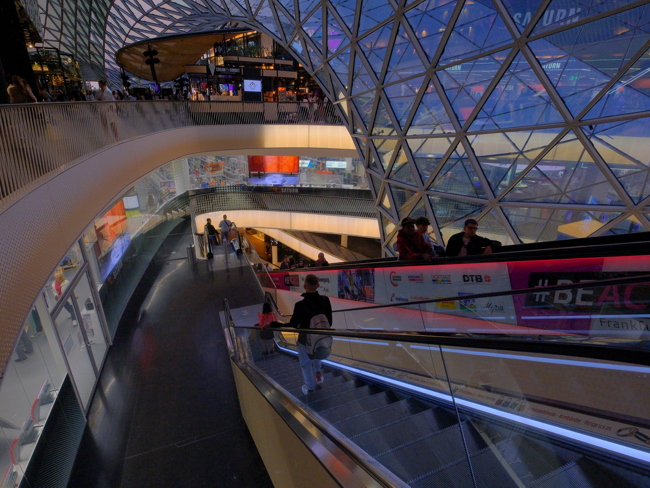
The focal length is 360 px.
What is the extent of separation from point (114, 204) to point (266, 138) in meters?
13.8

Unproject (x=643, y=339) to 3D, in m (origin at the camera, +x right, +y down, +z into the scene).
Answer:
(1.81, 0.54, 2.12)

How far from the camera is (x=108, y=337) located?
9061mm

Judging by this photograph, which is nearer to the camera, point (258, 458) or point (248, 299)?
point (258, 458)

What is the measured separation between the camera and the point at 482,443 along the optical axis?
208 centimetres

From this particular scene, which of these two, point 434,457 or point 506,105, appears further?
point 506,105

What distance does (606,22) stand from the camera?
6516 mm

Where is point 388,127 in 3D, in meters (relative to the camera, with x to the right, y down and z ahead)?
(2.28, -4.20, 13.06)

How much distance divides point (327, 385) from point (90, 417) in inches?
223

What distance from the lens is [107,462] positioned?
19.3 feet

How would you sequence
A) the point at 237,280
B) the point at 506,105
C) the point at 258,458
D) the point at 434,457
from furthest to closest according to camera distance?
the point at 237,280, the point at 506,105, the point at 258,458, the point at 434,457

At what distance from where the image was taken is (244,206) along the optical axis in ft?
84.7

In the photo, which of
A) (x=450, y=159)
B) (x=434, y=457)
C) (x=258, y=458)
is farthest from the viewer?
(x=450, y=159)

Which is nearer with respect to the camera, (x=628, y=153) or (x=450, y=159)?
(x=628, y=153)

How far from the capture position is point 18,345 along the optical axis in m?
4.98

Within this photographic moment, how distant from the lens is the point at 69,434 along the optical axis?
6024 millimetres

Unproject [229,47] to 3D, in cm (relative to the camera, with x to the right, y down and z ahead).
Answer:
(-1135, -2336, 4240)

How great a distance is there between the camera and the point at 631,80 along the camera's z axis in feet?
21.7

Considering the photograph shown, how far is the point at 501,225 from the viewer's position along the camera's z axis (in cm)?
990

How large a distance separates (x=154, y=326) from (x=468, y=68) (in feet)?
35.3

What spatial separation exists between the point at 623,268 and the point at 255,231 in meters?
31.8

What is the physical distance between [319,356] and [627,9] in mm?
7527

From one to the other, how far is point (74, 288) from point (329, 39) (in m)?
12.4
